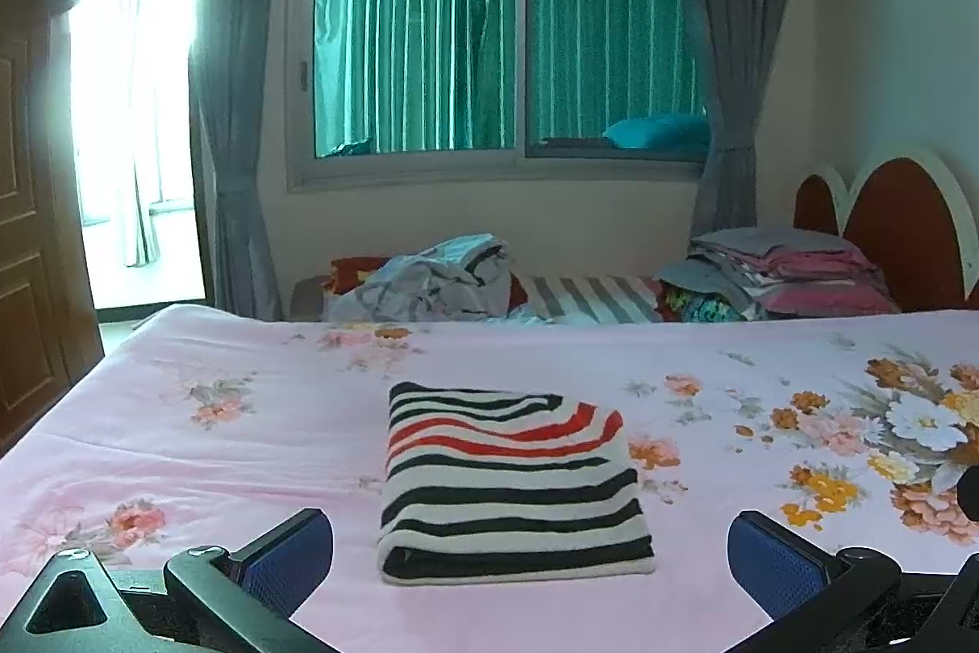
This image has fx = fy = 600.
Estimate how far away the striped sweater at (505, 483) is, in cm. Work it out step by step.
Physical span ≈ 20.9 cm
Edge pixels: (386, 483), (638, 483)
Apparent span = 638 − 386 = 252 px
Depth = focal length × physical span / apparent span = 600 × 20.9 / 252 = 49.8 cm
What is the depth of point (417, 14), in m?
2.060
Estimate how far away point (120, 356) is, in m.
0.711
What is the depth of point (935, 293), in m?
1.504
